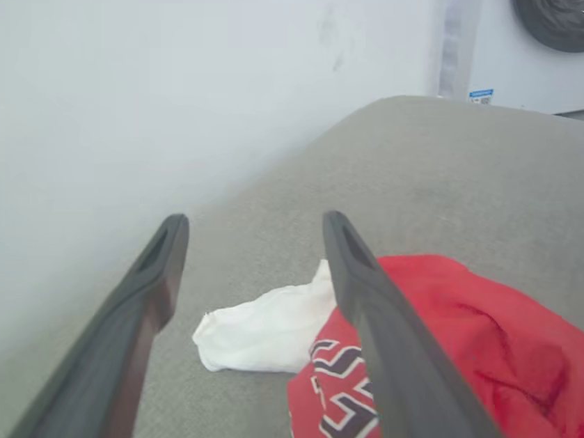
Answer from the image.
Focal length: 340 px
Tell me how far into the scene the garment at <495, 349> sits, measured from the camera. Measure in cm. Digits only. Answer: 18.4
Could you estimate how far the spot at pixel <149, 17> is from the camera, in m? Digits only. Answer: 0.440
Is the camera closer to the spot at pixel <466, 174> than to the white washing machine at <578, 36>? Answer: yes
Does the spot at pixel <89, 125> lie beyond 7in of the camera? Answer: yes
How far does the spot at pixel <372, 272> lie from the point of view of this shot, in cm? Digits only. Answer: 8.2
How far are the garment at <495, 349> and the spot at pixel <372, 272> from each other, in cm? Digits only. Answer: 14.5
